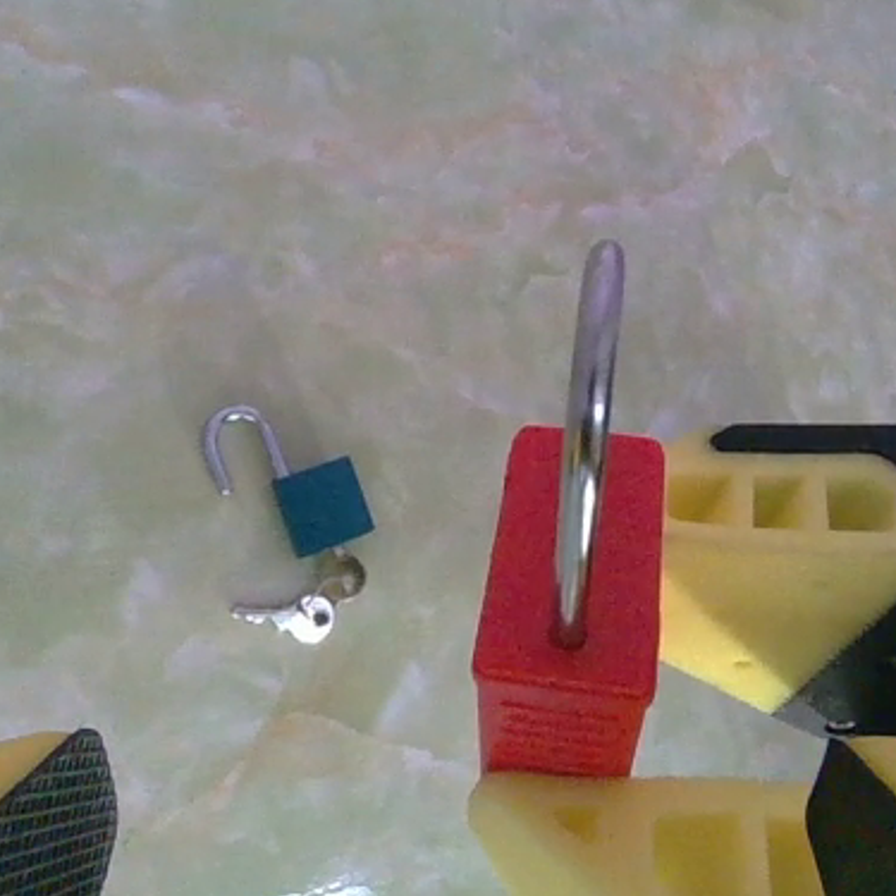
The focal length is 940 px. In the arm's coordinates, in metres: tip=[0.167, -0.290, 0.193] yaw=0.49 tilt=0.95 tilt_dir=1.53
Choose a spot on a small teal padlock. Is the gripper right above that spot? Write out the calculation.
Small teal padlock: pixel (323, 507)
Spot straight below the gripper: (60, 692)
Error right in the image ≈ 0.065 m
Error up in the image ≈ 0.054 m
Image right, in the arm's axes = (cos(yaw), sin(yaw)) = (cos(0.49), sin(0.49)) = (0.882, 0.471)
Image up, in the arm's axes = (-sin(yaw), cos(yaw)) = (-0.471, 0.882)
Move = error right × image right + error up × image up = 0.065 × (0.882, 0.471) + 0.054 × (-0.471, 0.882) = (0.032, 0.078) m
New position = tip + move = (0.167, -0.290) + (0.032, 0.078) = (0.199, -0.212) m
Length of the move = √(0.032² + 0.078²) = 0.084 m
Lined up (within 0.02 m)? 0.084 ≥ 0.02, so no
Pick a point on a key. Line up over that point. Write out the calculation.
Key: pixel (290, 620)
Spot straight below the gripper: (60, 692)
Error right in the image ≈ 0.061 m
Error up in the image ≈ 0.022 m
Image right, in the arm's axes = (cos(yaw), sin(yaw)) = (cos(0.49), sin(0.49)) = (0.882, 0.471)
Image up, in the arm's axes = (-sin(yaw), cos(yaw)) = (-0.471, 0.882)
Move = error right × image right + error up × image up = 0.061 × (0.882, 0.471) + 0.022 × (-0.471, 0.882) = (0.043, 0.048) m
New position = tip + move = (0.167, -0.290) + (0.043, 0.048) = (0.210, -0.242) m
Length of the move = √(0.043² + 0.048²) = 0.064 m
Lined up before the move (within 0.02 m)? 0.064 ≥ 0.02, so no
